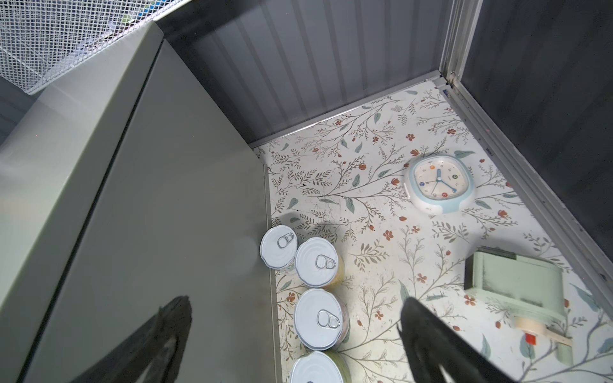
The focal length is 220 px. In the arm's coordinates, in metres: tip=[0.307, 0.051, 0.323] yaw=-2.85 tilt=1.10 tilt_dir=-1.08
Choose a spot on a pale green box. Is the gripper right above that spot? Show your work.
Pale green box: at (514, 284)
Spot straight below the gripper: (363, 331)
Error right in the image ~ 0.191 m
Error up in the image ~ 0.040 m
Image right, in the arm's axes = (cos(yaw), sin(yaw)) = (cos(-2.85), sin(-2.85)) = (-0.958, -0.287)
Image up, in the arm's axes = (-sin(yaw), cos(yaw)) = (0.287, -0.958)
Move = error right * image right + error up * image up = 0.191 * (-0.958, -0.287) + 0.040 * (0.287, -0.958) = (-0.171, -0.093) m
Target = tip + move = (0.307, 0.051) + (-0.171, -0.093) = (0.136, -0.042) m
Distance to move = sqrt((-0.171)**2 + (-0.093)**2) = 0.195 m
Lined up (within 0.02 m)? 0.195 >= 0.02, so no
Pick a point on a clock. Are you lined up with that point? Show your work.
Clock: at (438, 182)
Spot straight below the gripper: (363, 331)
Error right in the image ~ 0.166 m
Error up in the image ~ 0.201 m
Image right, in the arm's axes = (cos(yaw), sin(yaw)) = (cos(-2.85), sin(-2.85)) = (-0.958, -0.287)
Image up, in the arm's axes = (-sin(yaw), cos(yaw)) = (0.287, -0.958)
Move = error right * image right + error up * image up = 0.166 * (-0.958, -0.287) + 0.201 * (0.287, -0.958) = (-0.101, -0.240) m
Target = tip + move = (0.307, 0.051) + (-0.101, -0.240) = (0.206, -0.189) m
Distance to move = sqrt((-0.101)**2 + (-0.240)**2) = 0.260 m
Lined up (within 0.02 m)? 0.260 >= 0.02, so no
